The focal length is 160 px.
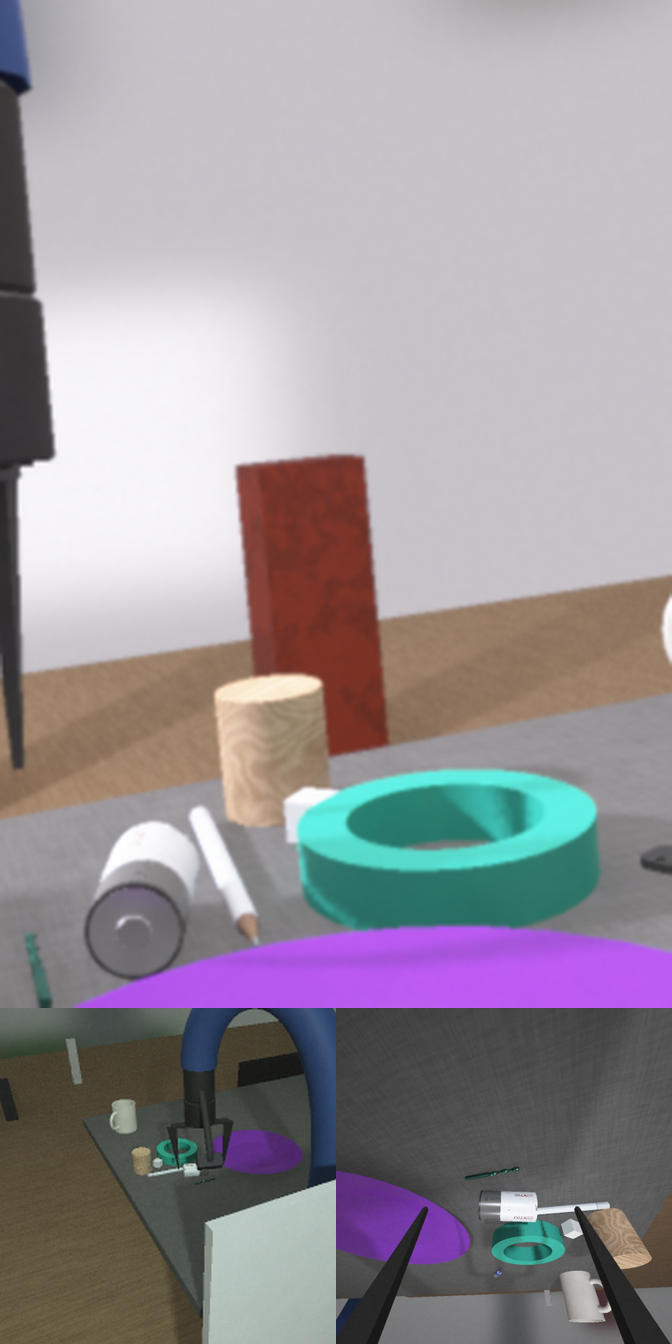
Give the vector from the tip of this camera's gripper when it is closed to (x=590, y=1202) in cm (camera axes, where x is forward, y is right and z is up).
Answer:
(8.1, 10.9, -0.9)

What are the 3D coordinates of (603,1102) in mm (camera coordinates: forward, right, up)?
(114, 73, 54)

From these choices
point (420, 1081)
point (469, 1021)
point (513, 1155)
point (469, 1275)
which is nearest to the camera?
point (469, 1021)

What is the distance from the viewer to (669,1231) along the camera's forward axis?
169.8 cm

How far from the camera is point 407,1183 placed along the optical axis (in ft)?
0.586

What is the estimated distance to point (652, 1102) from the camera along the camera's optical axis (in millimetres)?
114

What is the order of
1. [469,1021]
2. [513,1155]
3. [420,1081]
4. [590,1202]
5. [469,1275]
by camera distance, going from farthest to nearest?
[469,1275] → [590,1202] → [513,1155] → [420,1081] → [469,1021]

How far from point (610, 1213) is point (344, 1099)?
285 mm

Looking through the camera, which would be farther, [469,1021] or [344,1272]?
[344,1272]

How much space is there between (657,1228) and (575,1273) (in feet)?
6.523

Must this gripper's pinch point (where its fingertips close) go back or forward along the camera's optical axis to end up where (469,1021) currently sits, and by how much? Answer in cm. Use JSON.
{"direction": "back", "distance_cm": 2.6}

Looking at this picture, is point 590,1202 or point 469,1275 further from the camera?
point 469,1275

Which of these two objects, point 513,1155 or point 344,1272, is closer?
point 513,1155

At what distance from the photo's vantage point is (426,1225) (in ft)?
0.767

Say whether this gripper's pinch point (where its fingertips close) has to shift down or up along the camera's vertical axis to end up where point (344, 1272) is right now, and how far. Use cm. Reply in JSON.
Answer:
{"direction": "down", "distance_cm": 24.1}

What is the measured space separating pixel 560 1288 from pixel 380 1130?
610 mm

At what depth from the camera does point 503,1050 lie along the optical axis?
9.5 centimetres

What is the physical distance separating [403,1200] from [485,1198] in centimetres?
10.2

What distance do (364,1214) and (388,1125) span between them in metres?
0.163

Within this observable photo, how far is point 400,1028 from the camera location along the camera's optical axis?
89mm

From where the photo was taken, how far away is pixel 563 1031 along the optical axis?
8.9 cm

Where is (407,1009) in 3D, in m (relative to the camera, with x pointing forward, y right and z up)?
(0.085, -0.052, 0.090)

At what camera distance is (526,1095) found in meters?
0.112

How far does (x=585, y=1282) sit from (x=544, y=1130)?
0.394 m

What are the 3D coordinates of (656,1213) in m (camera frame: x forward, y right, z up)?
(0.208, 0.202, -0.050)

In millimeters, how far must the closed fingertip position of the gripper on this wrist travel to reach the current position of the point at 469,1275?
409

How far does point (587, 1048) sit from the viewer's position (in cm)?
9.4
